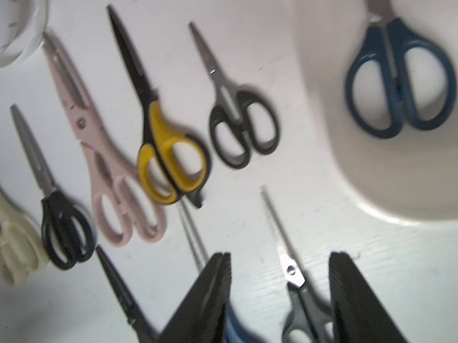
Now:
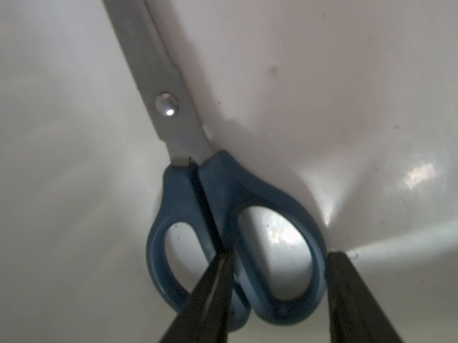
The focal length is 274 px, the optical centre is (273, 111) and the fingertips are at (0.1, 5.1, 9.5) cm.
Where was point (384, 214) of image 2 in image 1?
out of view
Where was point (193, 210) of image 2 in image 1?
[379, 51]
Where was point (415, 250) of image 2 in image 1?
out of view
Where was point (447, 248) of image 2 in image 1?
out of view
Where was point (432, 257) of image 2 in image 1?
out of view
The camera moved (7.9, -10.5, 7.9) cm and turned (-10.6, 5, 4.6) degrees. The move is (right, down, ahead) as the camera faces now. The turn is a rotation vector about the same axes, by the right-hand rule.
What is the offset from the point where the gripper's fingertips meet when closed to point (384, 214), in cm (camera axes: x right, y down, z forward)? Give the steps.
Match in image 1: out of view, so can't triangulate
Estimated depth ~ 9.5 cm
Right of the camera ~ 3.8 cm
Down from the camera ~ 3.3 cm
From the fingertips = (right, down, depth) - fingertips = (3.8, 3.3, 9.5) - (0.1, 5.1, 9.5) = (3.7, -1.8, 0.0) cm
Is that point where the fingertips would close? maybe
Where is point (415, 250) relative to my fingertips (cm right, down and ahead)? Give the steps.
Match in image 1: out of view, so can't triangulate
Estimated depth ~ 9.8 cm
Right of the camera ~ 5.1 cm
Down from the camera ~ 4.6 cm
From the fingertips = (right, down, depth) - fingertips = (5.1, 4.6, 9.8) - (0.1, 5.1, 9.5) = (5.0, -0.5, 0.3) cm
Is that point where the fingertips would close? no
